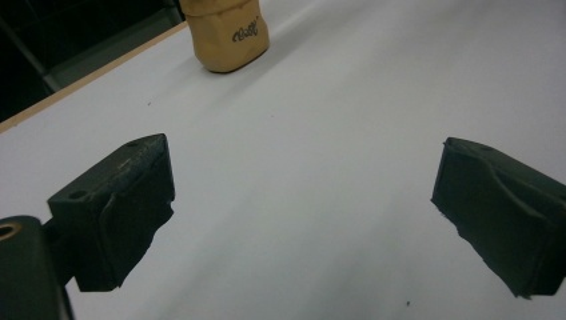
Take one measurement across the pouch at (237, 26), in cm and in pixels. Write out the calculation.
Actual span: about 7.8 cm
Edges: (192, 40), (263, 18)
Span in the image = sqrt((263 - 192)^2 + (40 - 18)^2) = 74 px
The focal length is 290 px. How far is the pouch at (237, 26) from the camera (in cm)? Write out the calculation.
Depth = focal length * actual span / span in the image = 290 * 7.8 / 74 = 30.6 cm
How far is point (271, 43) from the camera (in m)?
0.344
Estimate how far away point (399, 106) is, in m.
0.216
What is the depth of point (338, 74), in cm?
26.5
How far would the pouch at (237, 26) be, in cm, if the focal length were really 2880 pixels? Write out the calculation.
Depth = focal length * actual span / span in the image = 2880 * 7.8 / 74 = 303.6 cm
